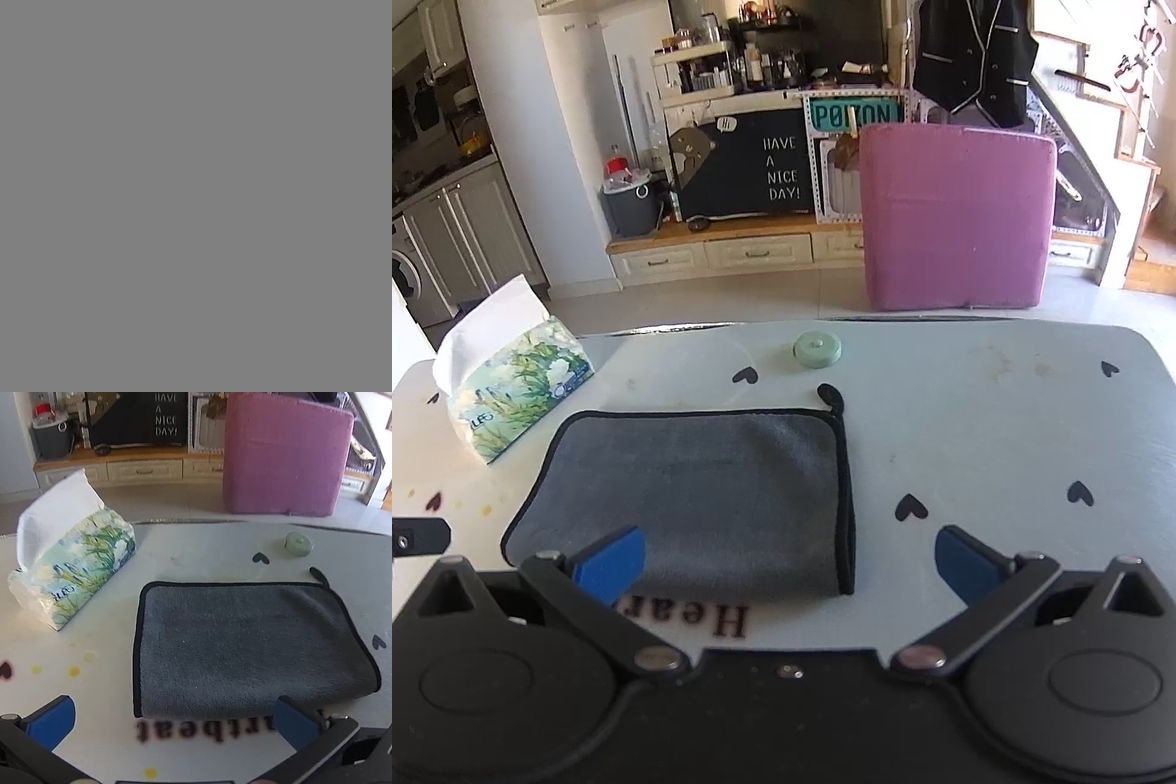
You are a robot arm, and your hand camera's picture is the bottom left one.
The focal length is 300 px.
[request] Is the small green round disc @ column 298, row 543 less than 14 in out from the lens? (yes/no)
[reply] no
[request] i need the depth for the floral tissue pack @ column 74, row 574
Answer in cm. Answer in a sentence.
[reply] From the viewpoint of this photo, the floral tissue pack @ column 74, row 574 is 35.6 cm away.
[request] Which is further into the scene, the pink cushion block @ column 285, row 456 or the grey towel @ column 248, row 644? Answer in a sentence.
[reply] Looking at the pink cushion block @ column 285, row 456 and the grey towel @ column 248, row 644, the one further back is the pink cushion block.
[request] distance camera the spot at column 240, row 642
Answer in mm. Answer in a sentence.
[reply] The spot at column 240, row 642 lies at roughly 369 mm from the camera.
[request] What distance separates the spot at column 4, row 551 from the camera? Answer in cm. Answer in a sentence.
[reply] The z-distance from the camera to the spot at column 4, row 551 is 46.9 cm.
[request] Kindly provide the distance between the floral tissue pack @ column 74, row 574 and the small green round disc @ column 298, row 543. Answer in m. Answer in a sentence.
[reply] Measured point to point, the floral tissue pack @ column 74, row 574 and the small green round disc @ column 298, row 543 are 0.360 m apart.
